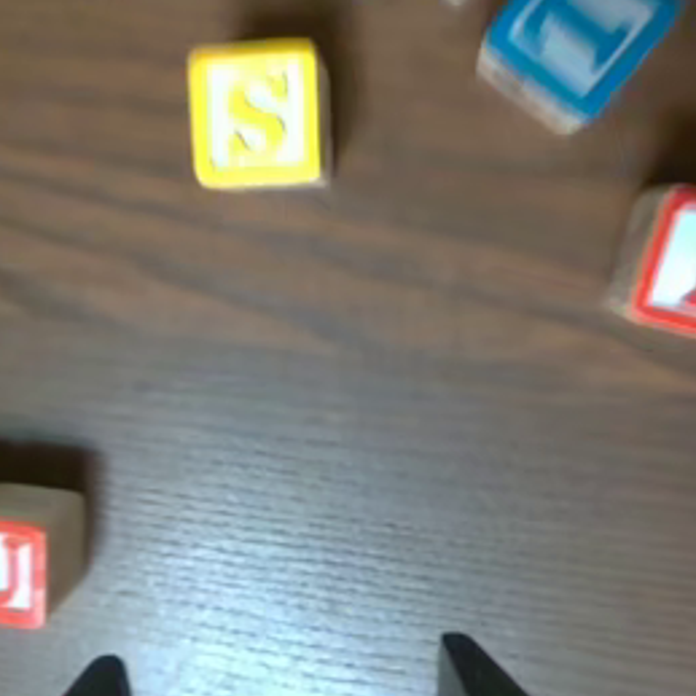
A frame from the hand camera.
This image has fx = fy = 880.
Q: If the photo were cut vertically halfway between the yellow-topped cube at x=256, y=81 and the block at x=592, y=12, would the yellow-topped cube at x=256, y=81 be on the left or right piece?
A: left
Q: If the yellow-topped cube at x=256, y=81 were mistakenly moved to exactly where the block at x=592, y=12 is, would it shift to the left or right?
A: right
